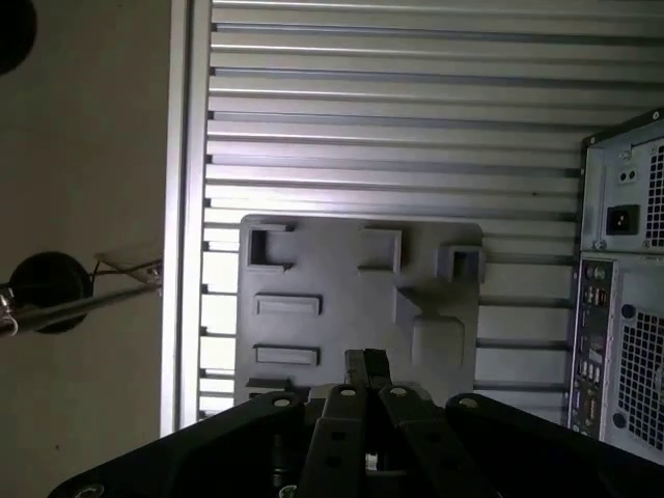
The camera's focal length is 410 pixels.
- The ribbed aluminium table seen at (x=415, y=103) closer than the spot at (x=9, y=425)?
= yes
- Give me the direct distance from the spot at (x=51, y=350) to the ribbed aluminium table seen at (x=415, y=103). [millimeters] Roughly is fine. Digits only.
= 1270
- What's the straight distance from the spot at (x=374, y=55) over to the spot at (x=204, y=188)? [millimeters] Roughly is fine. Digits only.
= 195
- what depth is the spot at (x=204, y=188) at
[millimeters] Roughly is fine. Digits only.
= 378
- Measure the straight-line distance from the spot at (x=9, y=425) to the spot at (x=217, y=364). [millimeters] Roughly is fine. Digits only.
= 1232
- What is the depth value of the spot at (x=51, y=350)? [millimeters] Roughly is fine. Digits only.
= 1174
